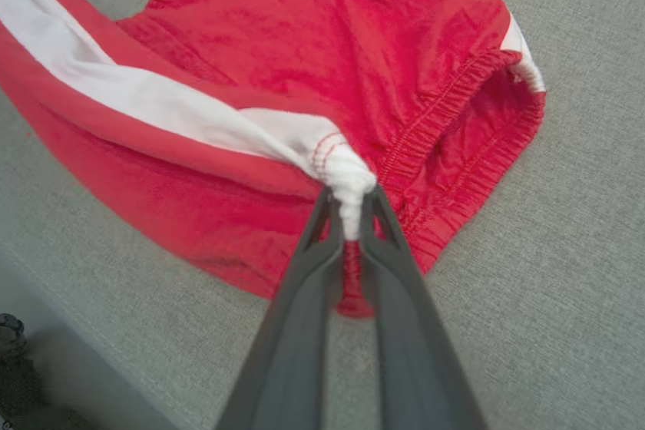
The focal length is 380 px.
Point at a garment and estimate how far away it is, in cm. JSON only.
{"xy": [318, 62], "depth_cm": 21.8}
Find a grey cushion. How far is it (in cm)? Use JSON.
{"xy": [594, 277], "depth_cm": 17.1}
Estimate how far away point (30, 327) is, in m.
0.212
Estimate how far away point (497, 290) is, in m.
0.173
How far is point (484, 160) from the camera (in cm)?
18.7
